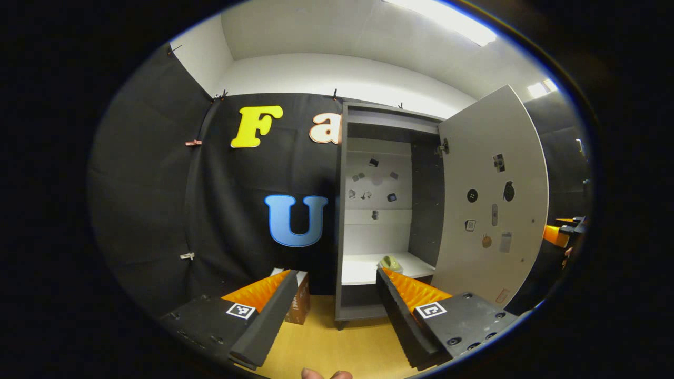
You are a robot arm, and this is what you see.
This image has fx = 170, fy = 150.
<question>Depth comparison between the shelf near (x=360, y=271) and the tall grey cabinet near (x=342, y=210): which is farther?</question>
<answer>shelf</answer>
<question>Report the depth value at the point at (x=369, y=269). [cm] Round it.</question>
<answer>56</answer>
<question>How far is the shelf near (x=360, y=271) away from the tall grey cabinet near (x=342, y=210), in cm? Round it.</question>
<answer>30</answer>
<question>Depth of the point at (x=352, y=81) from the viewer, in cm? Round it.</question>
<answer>102</answer>
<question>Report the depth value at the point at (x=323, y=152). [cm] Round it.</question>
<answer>91</answer>
